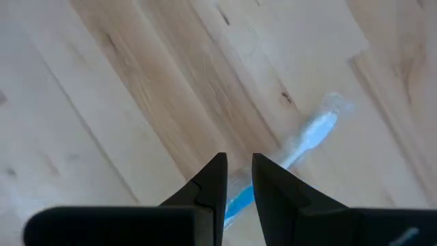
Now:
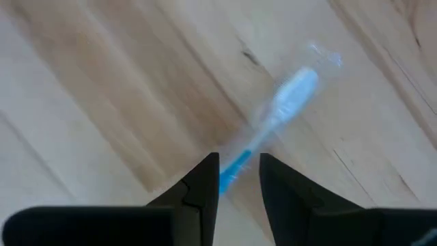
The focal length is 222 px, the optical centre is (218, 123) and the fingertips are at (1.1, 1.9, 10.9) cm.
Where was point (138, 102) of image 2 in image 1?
[195, 122]
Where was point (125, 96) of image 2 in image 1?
[186, 117]
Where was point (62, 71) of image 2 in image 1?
[138, 93]
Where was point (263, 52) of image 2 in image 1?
[297, 95]
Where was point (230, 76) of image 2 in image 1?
[270, 109]
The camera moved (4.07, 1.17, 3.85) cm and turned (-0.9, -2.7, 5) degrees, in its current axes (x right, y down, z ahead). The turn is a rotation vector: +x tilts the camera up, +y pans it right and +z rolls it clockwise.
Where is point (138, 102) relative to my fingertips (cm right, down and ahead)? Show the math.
Match in image 1: (195, 122)
Lens distortion: small
Without the rotation = (195, 122) rotated by (0.9, 2.7, -5) degrees = (205, 120)
Parallax in x = 205 − 138 = 67 px
Pixels from centre = 205 − 218 = -13 px
Depth = (focal length × move right − pixels from centre × move ahead) ÷ parallax = (222 × 4.07 − (-13) × 3.85) ÷ 67 = (903.54 − (-50.05)) ÷ 67 = 953.59 ÷ 67 = 14.2 cm
Right of the camera = (x − centre x) × depth ÷ focal length = (138 − 218) × 14.2 ÷ 222 = -5.1 cm
Down from the camera = (y − centre y) × depth ÷ focal length = (102 − 123) × 14.2 ÷ 222 = -1.3 cm
Offset = (right, down, depth) − fingertips = (-5.1, -1.3, 14.2) − (1.1, 1.9, 10.9) = (-6.2, -3.2, 3.3) cm
Is that point where the fingertips would close? no
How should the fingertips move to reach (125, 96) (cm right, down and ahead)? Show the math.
Match in image 1: (186, 117)
Lens distortion: small
Without the rotation = (186, 117) rotated by (0.9, 2.7, -5) degrees = (196, 116)
Parallax in x = 196 − 125 = 71 px
Pixels from centre = 196 − 218 = -22 px
Depth = (focal length × move right − pixels from centre × move ahead) ÷ parallax = (222 × 4.07 − (-22) × 3.85) ÷ 71 = (903.54 − (-84.7)) ÷ 71 = 988.24 ÷ 71 = 13.9 cm
Right of the camera = (x − centre x) × depth ÷ focal length = (125 − 218) × 13.9 ÷ 222 = -5.8 cm
Down from the camera = (y − centre y) × depth ÷ focal length = (96 − 123) × 13.9 ÷ 222 = -1.7 cm
Offset = (right, down, depth) − fingertips = (-5.8, -1.7, 13.9) − (1.1, 1.9, 10.9) = (-6.9, -3.6, 3.0) cm
Is that point where the fingertips would close? no
